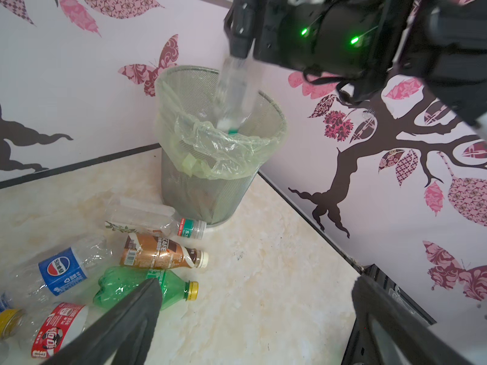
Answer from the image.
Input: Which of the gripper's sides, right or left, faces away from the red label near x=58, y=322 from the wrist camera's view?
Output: right
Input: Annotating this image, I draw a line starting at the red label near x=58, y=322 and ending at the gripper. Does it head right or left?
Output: right
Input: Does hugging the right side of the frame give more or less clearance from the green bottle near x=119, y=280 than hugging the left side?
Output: more
